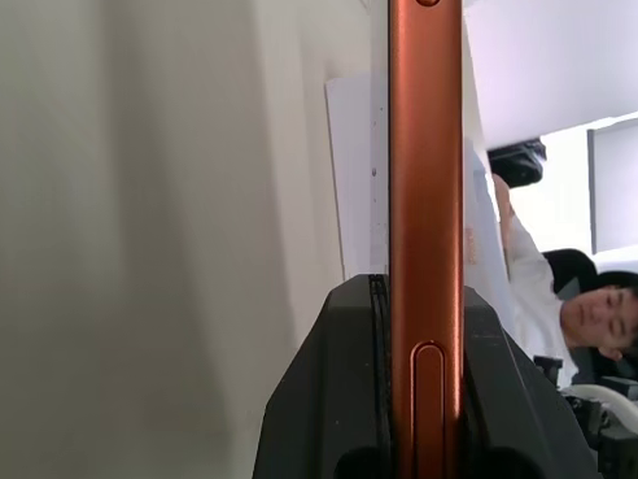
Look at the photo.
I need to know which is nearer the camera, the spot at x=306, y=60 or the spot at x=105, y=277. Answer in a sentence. The spot at x=105, y=277 is closer to the camera.
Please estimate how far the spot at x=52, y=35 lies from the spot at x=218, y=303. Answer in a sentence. The distance is about 2.6 in.
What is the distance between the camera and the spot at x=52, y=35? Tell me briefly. Roughly 3.8 in.
